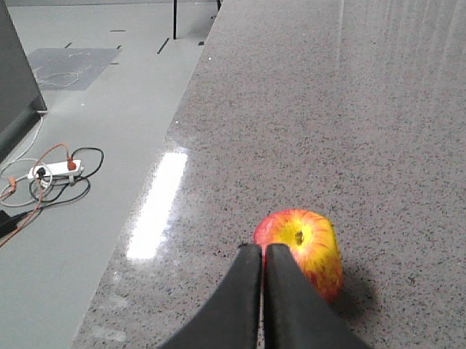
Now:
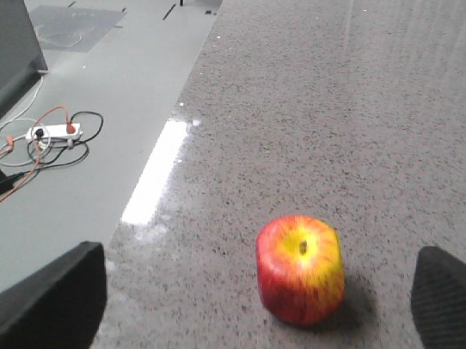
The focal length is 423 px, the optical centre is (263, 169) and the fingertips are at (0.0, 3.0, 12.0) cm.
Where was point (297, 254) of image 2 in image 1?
[293, 244]
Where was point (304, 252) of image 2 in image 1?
[301, 242]
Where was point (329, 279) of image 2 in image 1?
[326, 265]
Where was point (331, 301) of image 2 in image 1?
[330, 287]
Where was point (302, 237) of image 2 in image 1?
[297, 228]
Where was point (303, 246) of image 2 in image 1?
[299, 236]
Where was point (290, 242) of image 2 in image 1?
[286, 234]
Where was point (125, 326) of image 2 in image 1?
[131, 330]
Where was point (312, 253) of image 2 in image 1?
[308, 241]
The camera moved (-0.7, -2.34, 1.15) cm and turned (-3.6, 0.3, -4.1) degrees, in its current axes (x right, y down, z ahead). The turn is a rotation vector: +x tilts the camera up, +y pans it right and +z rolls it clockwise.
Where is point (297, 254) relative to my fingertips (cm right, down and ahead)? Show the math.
Match in image 1: (293, 244)
Lens distortion: small
With the camera's turn undone = (293, 244) rotated by (3.6, -0.3, 4.1) degrees = (286, 219)
Parallax in y = 219 - 254 = -35 px
Pixels from centre = 219 - 169 = 50 px
Depth = (focal length * move down - pixels from centre * move ahead) / parallax = (423 * (-2.34) - 50 * 1.15) / (-35) = (-989.82 - 57.5) / (-35) = -1047.32 / (-35) = 29.9 cm
Right of the camera = (x - centre x) * depth / focal length = (297 - 263) * 29.9 / 423 = 2.4 cm
Down from the camera = (y - centre y) * depth / focal length = (254 - 169) * 29.9 / 423 = 6.0 cm
Offset = (right, down, depth) - fingertips = (2.4, 6.0, 29.9) - (0.0, 3.0, 12.0) = (2.4, 3.0, 17.9) cm
If I closed now, would that point be between the fingertips? no
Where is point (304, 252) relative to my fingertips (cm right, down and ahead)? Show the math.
Match in image 1: (301, 242)
Lens distortion: small
With the camera's turn undone = (301, 242) rotated by (3.6, -0.3, 4.1) degrees = (294, 217)
Parallax in y = 217 - 252 = -35 px
Pixels from centre = 217 - 169 = 48 px
Depth = (focal length * move down - pixels from centre * move ahead) / parallax = (423 * (-2.34) - 48 * 1.15) / (-35) = (-989.82 - 55.2) / (-35) = -1045.02 / (-35) = 29.9 cm
Right of the camera = (x - centre x) * depth / focal length = (304 - 263) * 29.9 / 423 = 2.9 cm
Down from the camera = (y - centre y) * depth / focal length = (252 - 169) * 29.9 / 423 = 5.9 cm
Offset = (right, down, depth) - fingertips = (2.9, 5.9, 29.9) - (0.0, 3.0, 12.0) = (2.9, 2.9, 17.9) cm
If I closed now, would that point be between the fingertips? no
